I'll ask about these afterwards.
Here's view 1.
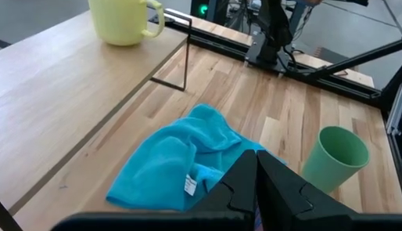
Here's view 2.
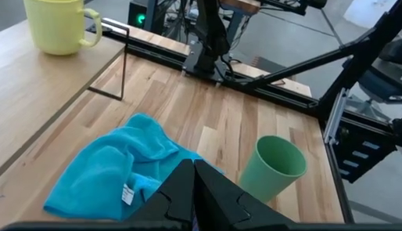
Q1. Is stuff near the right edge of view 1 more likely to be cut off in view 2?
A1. no

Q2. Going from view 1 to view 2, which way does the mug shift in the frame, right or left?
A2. left

